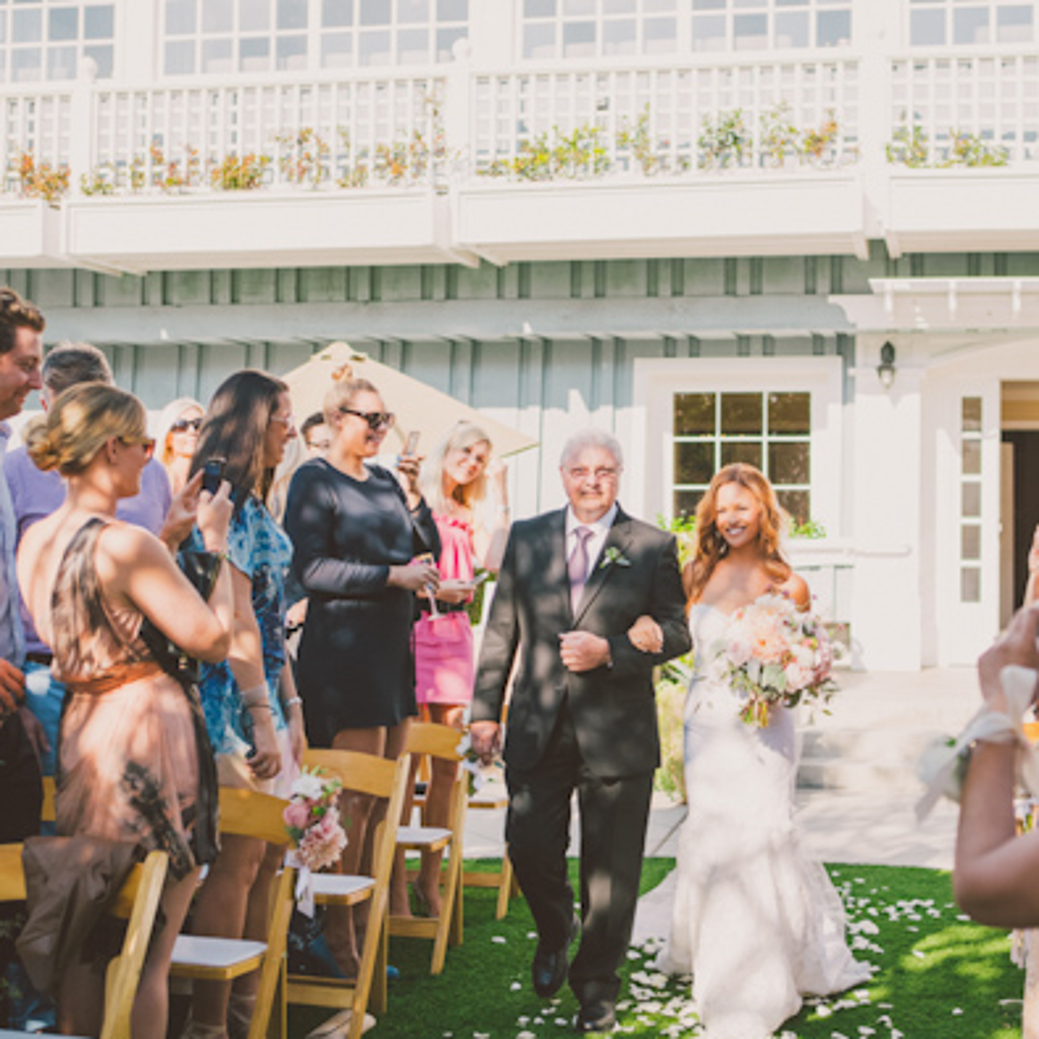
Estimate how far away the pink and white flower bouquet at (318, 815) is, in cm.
377.0
